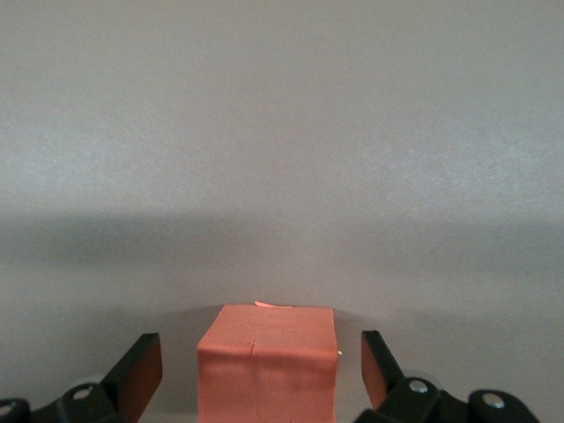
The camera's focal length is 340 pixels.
orange block position in the image ... (266,361)
